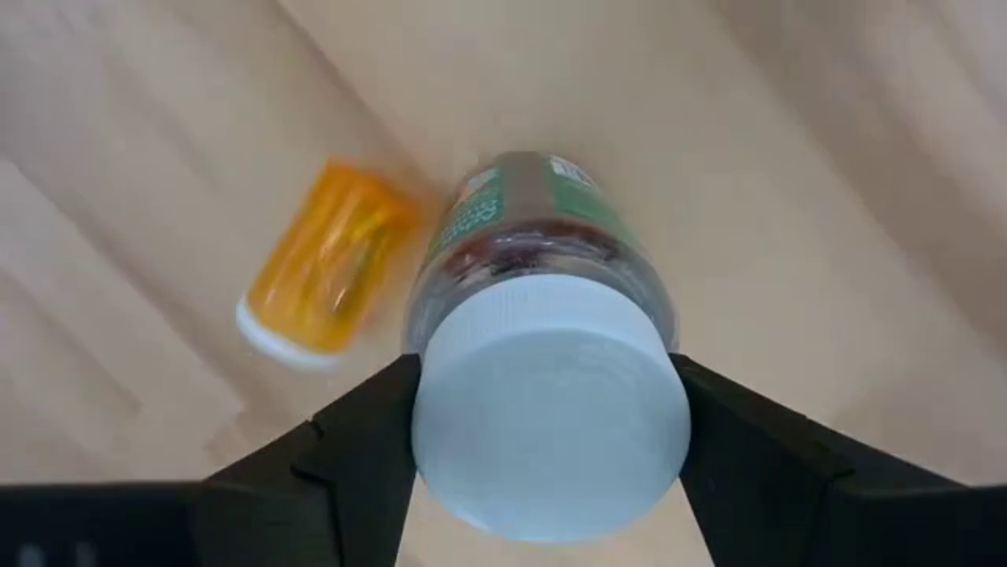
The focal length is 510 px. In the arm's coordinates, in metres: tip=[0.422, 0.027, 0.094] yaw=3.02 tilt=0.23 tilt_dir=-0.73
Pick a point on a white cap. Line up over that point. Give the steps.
White cap: at (551, 415)
Going straight down, the gripper lands at: (548, 374)
Gap right in the image ≈ 0.003 m
Gap up in the image ≈ 0.003 m
Image right, in the arm's axes = (cos(yaw), sin(yaw)) = (cos(3.02), sin(3.02)) = (-0.993, 0.121)
Image up, in the arm's axes = (-sin(yaw), cos(yaw)) = (-0.121, -0.993)
Move = gap right * image right + gap up * image up = 0.003 * (-0.993, 0.121) + 0.003 * (-0.121, -0.993) = (-0.003, -0.003) m
New position = tip + move = (0.422, 0.027) + (-0.003, -0.003) = (0.419, 0.024) m
Distance to move = sqrt((-0.003)^2 + (-0.003)^2) = 0.004 m
Lined up already (within 0.02 m)? 0.004 < 0.02, so yes
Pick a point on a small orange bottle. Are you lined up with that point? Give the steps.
Small orange bottle: at (306, 301)
Going straight down, the gripper lands at: (548, 374)
Gap right in the image ≈ -0.090 m
Gap up in the image ≈ -0.002 m
Image right, in the arm's axes = (cos(yaw), sin(yaw)) = (cos(3.02), sin(3.02)) = (-0.993, 0.121)
Image up, in the arm's axes = (-sin(yaw), cos(yaw)) = (-0.121, -0.993)
Move = gap right * image right + gap up * image up = -0.090 * (-0.993, 0.121) + (-0.002) * (-0.121, -0.993) = (0.090, -0.009) m
New position = tip + move = (0.422, 0.027) + (0.090, -0.009) = (0.512, 0.018) m
Distance to move = sqrt(0.090^2 + (-0.009)^2) = 0.090 m
Lined up (within 0.02 m)? 0.090 >= 0.02, so no
